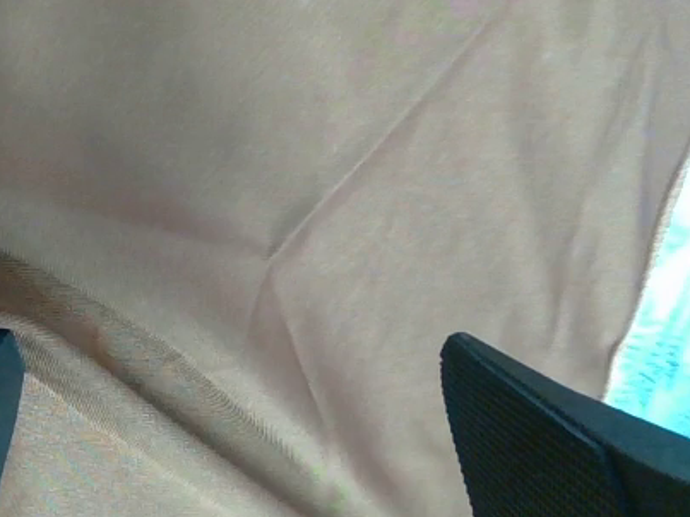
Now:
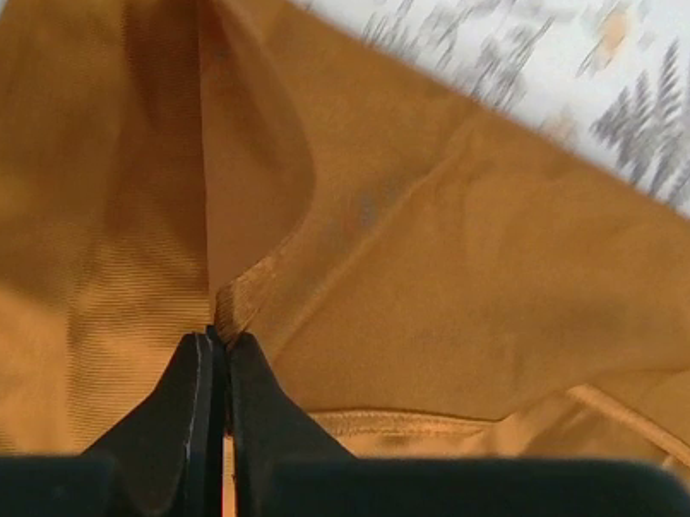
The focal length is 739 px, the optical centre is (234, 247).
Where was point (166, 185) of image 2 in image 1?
out of view
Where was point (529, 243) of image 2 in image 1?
out of view
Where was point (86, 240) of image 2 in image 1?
out of view
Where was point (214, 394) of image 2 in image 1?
on the gripper
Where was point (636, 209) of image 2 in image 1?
out of view
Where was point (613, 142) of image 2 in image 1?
out of view
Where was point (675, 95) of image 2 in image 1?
out of view
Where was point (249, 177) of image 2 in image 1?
out of view
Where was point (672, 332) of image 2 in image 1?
out of view
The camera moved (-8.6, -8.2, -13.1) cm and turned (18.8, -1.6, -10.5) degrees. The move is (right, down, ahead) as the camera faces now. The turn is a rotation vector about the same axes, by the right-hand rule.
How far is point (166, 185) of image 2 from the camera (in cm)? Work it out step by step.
In image 1: out of view, so can't triangulate
Depth by eye ≈ 20.4 cm
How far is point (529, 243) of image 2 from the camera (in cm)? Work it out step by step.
In image 1: out of view, so can't triangulate
Depth by eye ≈ 26.1 cm
